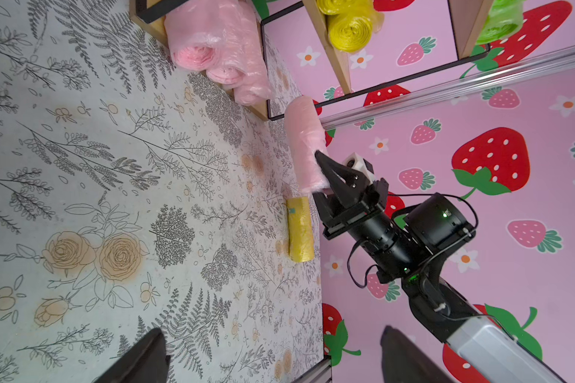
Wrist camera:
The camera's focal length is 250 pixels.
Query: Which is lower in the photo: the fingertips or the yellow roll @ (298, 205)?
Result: the fingertips
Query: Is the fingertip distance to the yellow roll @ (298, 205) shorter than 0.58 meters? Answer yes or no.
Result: yes
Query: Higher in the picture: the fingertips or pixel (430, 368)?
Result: the fingertips
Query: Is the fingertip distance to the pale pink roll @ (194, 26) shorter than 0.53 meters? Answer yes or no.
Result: yes
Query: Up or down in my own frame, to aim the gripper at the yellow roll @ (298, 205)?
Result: down
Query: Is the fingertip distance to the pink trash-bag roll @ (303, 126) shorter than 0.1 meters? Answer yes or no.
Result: no
